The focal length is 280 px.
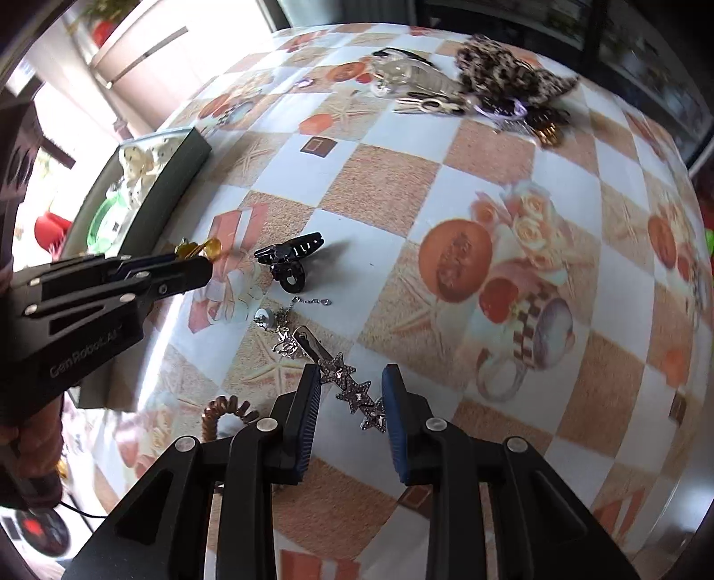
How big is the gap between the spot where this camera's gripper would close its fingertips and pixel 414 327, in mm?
43

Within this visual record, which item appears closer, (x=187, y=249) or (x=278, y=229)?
(x=187, y=249)

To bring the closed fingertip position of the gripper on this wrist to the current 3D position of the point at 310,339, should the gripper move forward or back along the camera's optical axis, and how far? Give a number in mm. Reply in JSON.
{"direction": "forward", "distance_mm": 21}

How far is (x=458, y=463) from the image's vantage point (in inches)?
2.40

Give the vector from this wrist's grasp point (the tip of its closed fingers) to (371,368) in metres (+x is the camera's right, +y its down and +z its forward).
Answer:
(0.011, -0.003, 0.012)

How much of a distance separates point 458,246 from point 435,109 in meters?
0.128

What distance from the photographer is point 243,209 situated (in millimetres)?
189

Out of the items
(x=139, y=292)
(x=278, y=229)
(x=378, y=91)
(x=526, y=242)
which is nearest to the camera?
(x=139, y=292)

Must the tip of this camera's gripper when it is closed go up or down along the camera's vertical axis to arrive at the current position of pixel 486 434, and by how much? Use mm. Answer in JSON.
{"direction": "down", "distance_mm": 31}

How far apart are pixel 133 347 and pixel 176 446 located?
18.3 cm

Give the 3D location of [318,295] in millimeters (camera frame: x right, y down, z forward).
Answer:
(-18, -6, 158)

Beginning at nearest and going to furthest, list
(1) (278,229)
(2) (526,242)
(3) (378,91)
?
(2) (526,242), (1) (278,229), (3) (378,91)

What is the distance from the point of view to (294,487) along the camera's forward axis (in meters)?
0.132

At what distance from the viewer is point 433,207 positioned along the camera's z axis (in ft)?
0.517

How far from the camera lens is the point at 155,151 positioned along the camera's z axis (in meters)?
0.188

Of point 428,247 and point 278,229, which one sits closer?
point 428,247

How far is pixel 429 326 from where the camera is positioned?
141 mm

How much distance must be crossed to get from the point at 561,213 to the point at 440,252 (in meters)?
0.098

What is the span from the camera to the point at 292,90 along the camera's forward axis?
0.228 metres

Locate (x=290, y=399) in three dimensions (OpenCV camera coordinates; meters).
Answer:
(-0.023, 0.036, 0.099)

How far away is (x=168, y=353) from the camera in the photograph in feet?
0.565

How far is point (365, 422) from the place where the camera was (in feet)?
0.440

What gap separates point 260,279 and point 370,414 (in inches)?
4.15

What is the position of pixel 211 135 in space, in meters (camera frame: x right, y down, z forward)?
(-0.154, -0.188, 0.234)

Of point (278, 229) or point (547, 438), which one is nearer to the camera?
point (547, 438)

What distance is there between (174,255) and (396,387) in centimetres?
14.4

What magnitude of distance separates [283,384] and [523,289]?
0.484 ft
